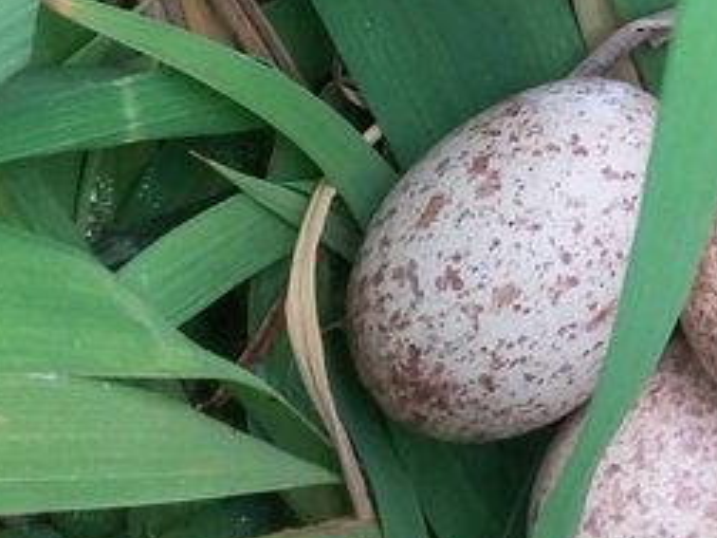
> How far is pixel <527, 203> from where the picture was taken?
26.2 centimetres
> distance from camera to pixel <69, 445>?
23.5 centimetres
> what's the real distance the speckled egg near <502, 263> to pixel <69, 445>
4.0 centimetres
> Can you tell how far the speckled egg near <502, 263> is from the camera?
26.1 centimetres
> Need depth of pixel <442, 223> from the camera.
26.2 centimetres
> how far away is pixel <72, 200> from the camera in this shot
26.3 centimetres
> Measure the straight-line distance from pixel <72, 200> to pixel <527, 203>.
3.7 centimetres
